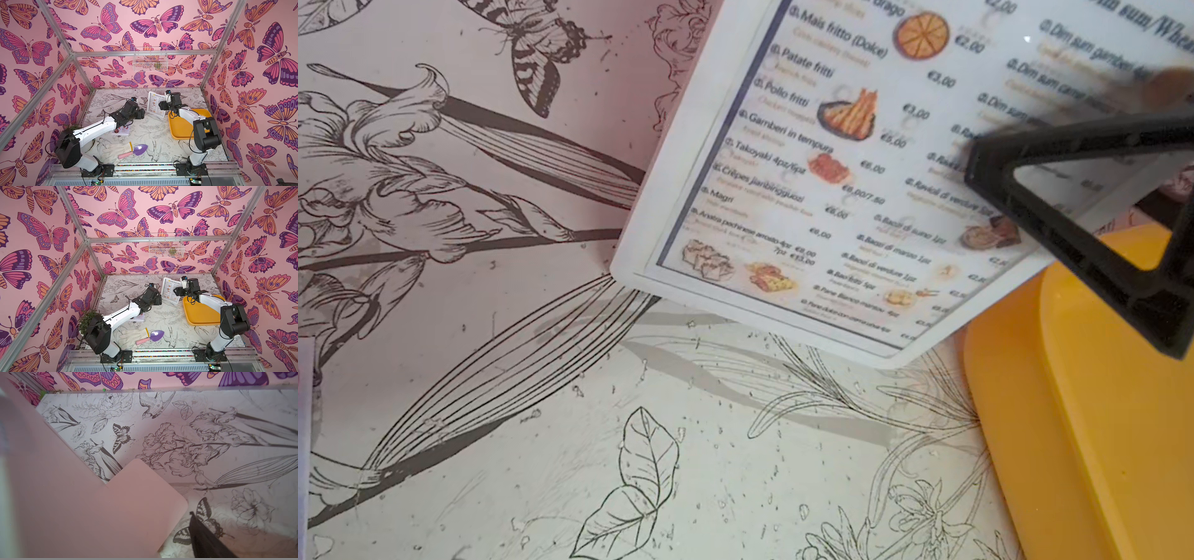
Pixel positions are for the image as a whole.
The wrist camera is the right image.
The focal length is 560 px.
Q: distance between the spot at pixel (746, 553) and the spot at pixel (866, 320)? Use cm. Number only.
11.6
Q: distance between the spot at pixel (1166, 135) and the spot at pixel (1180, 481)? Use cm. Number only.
31.0
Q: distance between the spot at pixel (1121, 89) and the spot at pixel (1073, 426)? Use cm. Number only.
14.0
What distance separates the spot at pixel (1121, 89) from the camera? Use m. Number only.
0.188
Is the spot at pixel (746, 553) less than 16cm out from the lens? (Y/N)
N
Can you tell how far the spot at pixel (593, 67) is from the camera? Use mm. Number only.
304
